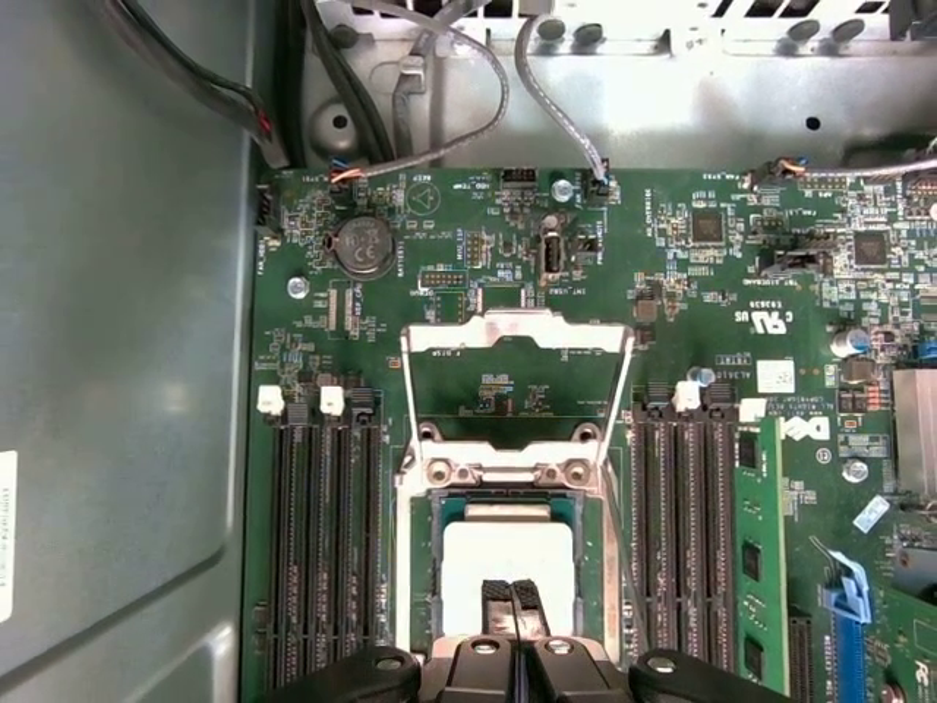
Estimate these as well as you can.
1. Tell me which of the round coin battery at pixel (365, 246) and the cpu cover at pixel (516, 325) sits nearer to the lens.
The cpu cover, by the look of it.
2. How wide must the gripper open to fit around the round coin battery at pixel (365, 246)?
About 2.2 centimetres.
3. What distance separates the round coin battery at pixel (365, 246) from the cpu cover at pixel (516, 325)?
Approximately 7.8 centimetres.
